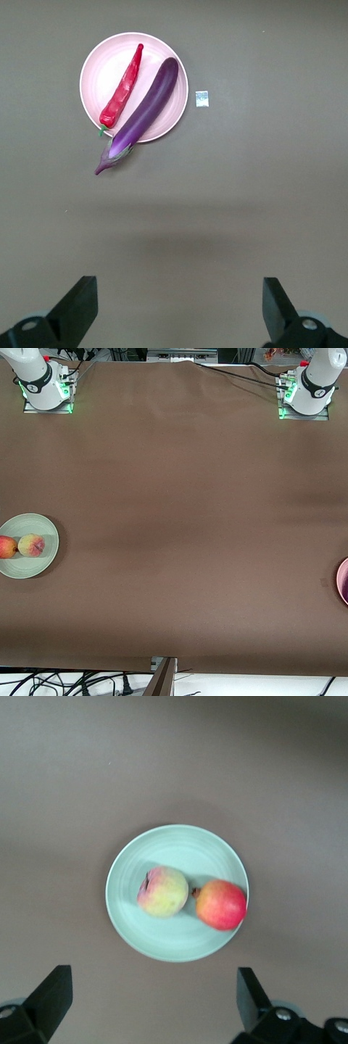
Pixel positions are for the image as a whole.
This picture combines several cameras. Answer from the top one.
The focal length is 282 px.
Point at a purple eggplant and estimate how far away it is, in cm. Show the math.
Position in the image: (142, 109)
Opposite edges: (107, 168), (178, 63)
Apparent span = √((178 - 107)² + (168 - 63)²) = 127 px
Physical span ≈ 23.0 cm
Distance from the camera = focal length · physical span / apparent span = 282 · 23.0 / 127 = 51.1 cm
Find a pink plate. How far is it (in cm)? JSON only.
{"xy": [95, 80], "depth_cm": 52.4}
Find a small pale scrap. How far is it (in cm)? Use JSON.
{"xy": [202, 98], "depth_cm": 54.7}
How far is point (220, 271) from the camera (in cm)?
58.8
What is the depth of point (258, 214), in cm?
57.8
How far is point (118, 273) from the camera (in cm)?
57.8
